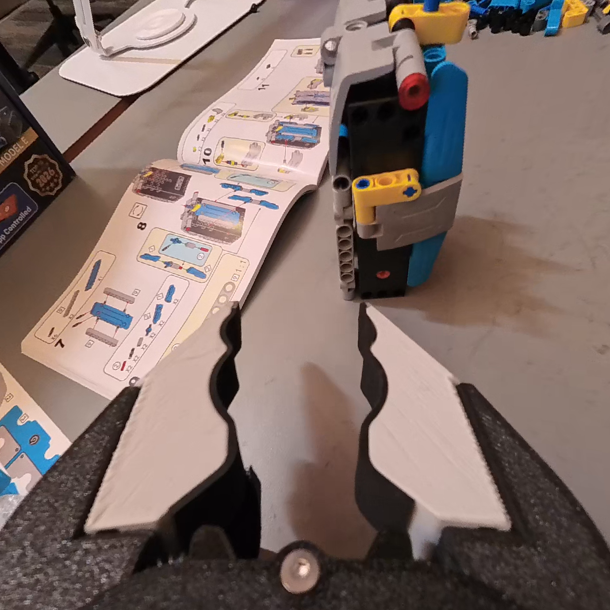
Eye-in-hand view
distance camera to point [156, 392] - 8.7 centimeters
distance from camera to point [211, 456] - 7.0 centimeters
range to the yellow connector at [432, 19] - 11.8 centimeters
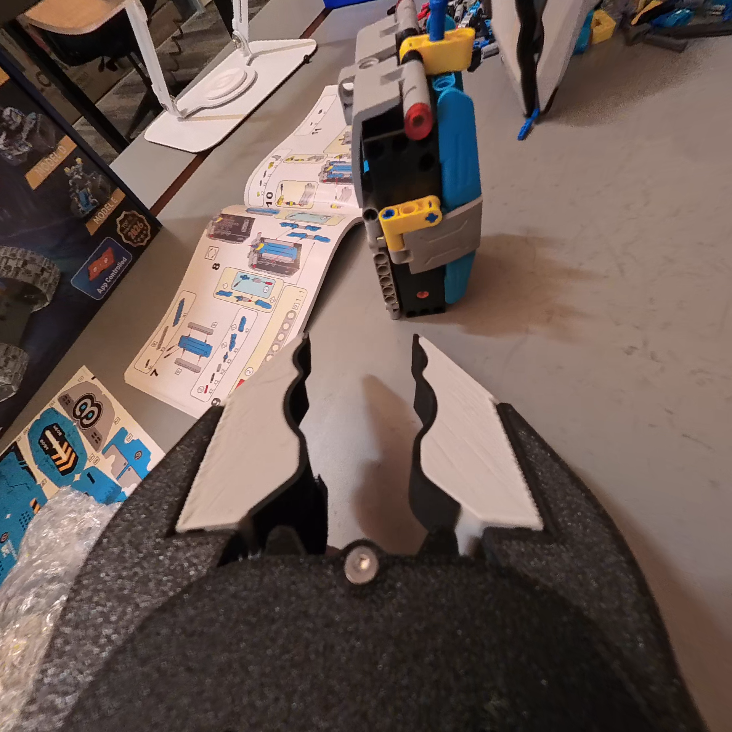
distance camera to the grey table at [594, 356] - 15.3 centimeters
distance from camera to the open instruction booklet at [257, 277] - 22.6 centimeters
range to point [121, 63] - 176.9 centimeters
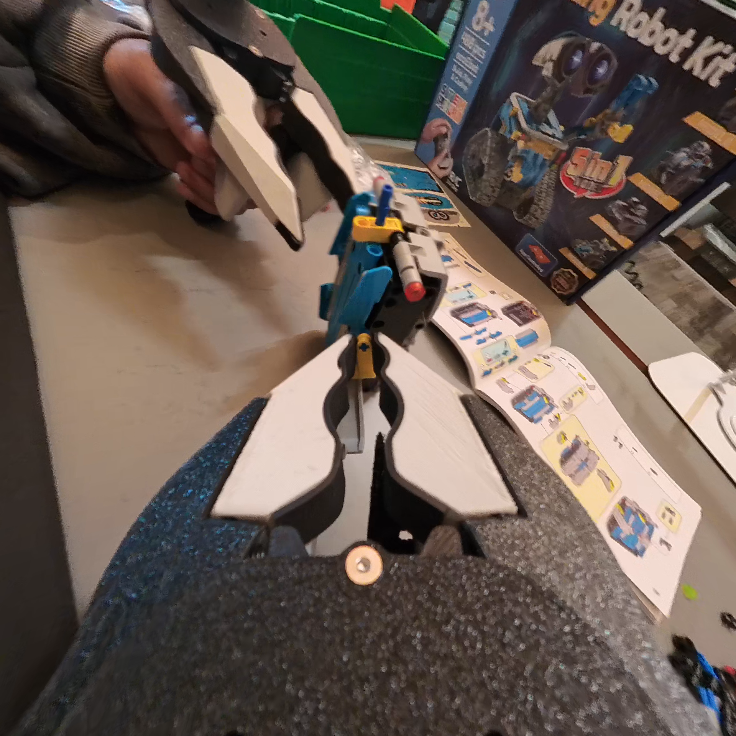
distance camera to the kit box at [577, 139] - 31.0 centimeters
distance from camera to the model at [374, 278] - 13.0 centimeters
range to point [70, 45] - 18.6 centimeters
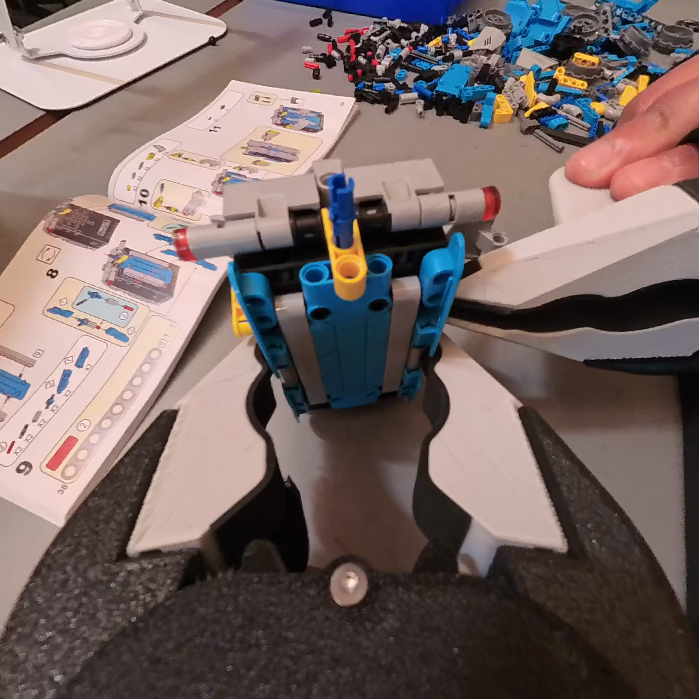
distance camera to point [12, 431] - 17.0 centimeters
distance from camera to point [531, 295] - 10.0 centimeters
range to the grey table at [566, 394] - 18.2 centimeters
